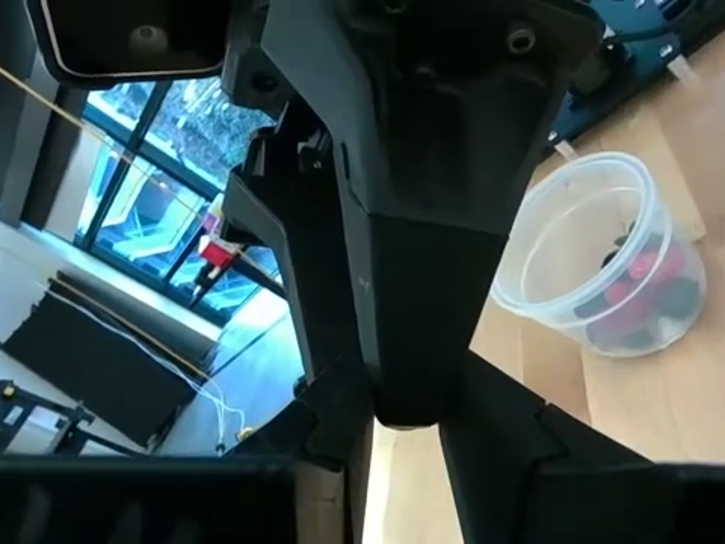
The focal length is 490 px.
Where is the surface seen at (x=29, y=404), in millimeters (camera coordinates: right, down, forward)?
(-1966, 781, 2847)

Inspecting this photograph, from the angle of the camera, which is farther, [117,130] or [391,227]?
[117,130]

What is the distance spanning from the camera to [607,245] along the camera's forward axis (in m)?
0.33

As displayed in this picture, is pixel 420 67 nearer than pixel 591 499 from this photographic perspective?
No

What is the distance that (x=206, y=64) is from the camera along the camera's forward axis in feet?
0.48

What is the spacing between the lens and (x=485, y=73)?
0.08 meters

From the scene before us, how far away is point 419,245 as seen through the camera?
0.08m

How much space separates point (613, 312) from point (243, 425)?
131.83 inches

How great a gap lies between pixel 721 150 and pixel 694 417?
0.19m

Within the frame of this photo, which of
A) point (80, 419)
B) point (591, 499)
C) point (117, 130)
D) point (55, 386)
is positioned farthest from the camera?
point (55, 386)

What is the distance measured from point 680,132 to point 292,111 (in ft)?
1.13

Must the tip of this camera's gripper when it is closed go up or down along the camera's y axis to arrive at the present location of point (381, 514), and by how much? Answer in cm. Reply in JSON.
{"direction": "down", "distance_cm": 18.0}

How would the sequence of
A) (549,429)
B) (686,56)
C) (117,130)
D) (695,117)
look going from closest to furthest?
(549,429) → (695,117) → (686,56) → (117,130)

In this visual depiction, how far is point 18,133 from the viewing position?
12.255 feet

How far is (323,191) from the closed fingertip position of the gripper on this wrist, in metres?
0.06

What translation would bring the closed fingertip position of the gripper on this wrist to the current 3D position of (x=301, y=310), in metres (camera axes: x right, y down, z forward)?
(-0.026, -0.010, 0.017)

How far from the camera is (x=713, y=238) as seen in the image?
29.4 cm

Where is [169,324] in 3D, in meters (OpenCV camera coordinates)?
(-1.895, 0.514, 4.791)

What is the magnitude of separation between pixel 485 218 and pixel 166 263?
4745mm

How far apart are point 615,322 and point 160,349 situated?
4915mm

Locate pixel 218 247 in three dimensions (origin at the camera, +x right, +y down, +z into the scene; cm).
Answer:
(-73.5, -12.6, 249.1)

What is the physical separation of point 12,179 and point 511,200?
16.352ft

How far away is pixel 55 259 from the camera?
4.52m

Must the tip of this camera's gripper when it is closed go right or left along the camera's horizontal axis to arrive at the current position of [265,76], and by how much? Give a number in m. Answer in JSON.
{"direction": "left", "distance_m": 0.039}

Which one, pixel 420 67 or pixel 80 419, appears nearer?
pixel 420 67

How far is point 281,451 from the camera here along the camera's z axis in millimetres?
60

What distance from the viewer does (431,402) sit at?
0.296 feet
